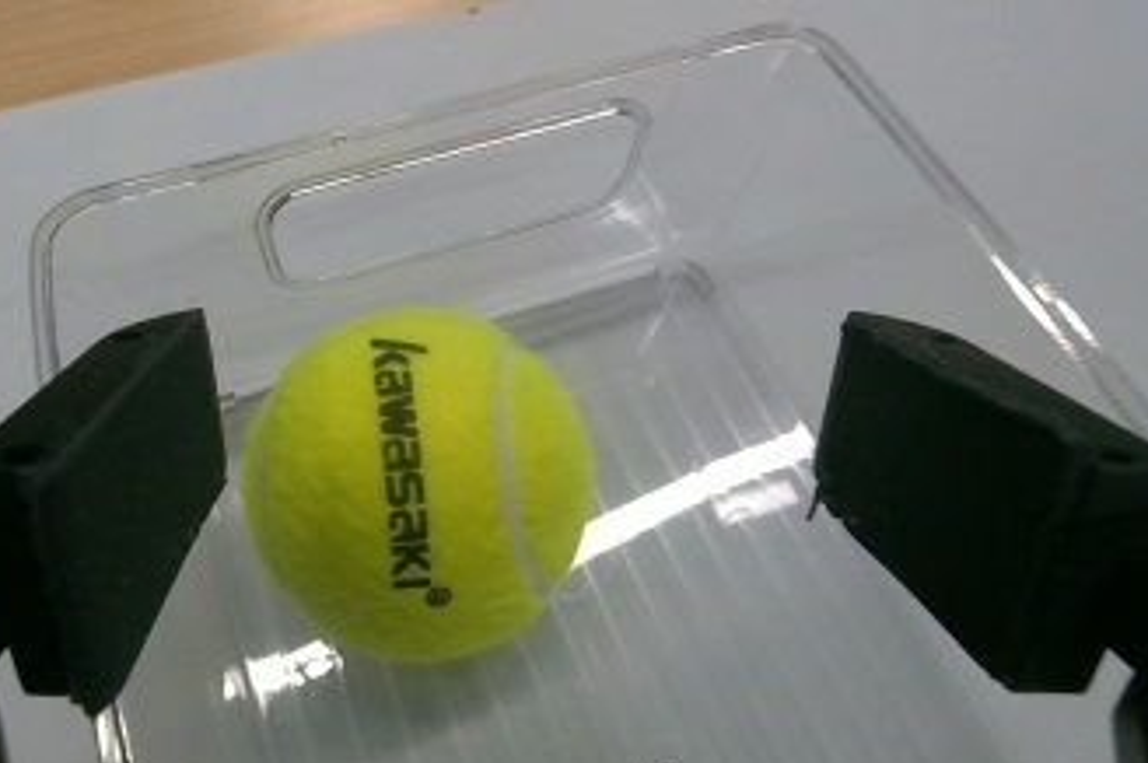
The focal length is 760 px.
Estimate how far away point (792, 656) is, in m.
0.168
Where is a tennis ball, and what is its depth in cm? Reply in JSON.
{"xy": [418, 446], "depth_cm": 11.9}
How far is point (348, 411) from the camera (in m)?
0.122
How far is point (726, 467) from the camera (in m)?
0.189
